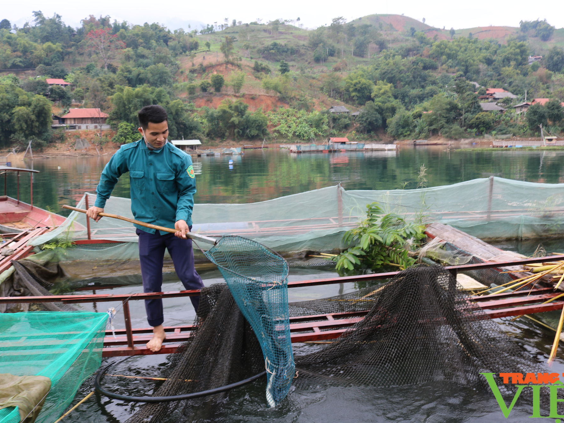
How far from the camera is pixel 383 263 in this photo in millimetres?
6295

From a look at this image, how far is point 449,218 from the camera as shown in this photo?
24.5ft

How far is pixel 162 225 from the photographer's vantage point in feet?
10.5

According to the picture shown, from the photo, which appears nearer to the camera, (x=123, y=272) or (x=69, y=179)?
(x=123, y=272)

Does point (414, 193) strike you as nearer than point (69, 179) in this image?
Yes

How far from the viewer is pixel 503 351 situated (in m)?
3.03

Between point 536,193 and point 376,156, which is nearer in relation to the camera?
point 536,193

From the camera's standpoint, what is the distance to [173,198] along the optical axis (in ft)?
10.6

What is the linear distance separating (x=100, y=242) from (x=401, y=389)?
17.4 feet

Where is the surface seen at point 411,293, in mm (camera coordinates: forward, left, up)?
(2961, -970, -614)

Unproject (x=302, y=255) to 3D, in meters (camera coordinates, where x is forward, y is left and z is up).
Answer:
(6.82, -0.35, -0.76)

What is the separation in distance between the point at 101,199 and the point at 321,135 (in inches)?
2850

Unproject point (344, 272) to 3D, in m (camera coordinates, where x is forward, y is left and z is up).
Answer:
(6.44, -1.01, -0.99)

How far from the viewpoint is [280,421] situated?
286cm

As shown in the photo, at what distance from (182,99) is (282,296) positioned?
3161 inches

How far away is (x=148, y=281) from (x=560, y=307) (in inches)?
143

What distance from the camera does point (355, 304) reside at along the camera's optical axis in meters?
3.62

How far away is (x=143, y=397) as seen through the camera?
107 inches

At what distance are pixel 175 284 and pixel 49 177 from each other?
2793cm

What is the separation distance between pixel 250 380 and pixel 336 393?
2.43 feet

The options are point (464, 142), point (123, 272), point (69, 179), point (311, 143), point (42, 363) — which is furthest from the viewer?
point (311, 143)

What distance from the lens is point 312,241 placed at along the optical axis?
268 inches

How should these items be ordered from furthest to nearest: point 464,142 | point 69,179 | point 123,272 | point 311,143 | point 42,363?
point 311,143, point 464,142, point 69,179, point 123,272, point 42,363
